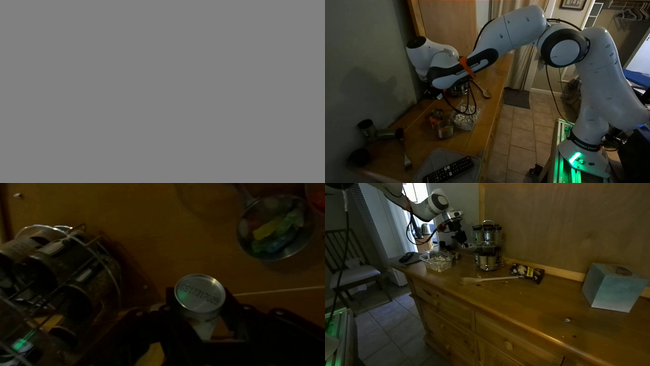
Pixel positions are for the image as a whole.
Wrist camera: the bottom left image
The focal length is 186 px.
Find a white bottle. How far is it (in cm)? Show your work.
Location: (204, 329)
Opposite edges: (174, 297), (219, 313)
Size in pixels = √((219 - 174)² + (313 - 297)²) = 48 px
Physical size ≈ 3.5 cm
Depth = focal length × physical size / size in pixels = 186 × 3.5 / 48 = 13.6 cm
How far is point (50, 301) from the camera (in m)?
0.210
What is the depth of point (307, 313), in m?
0.232
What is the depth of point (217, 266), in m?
0.234
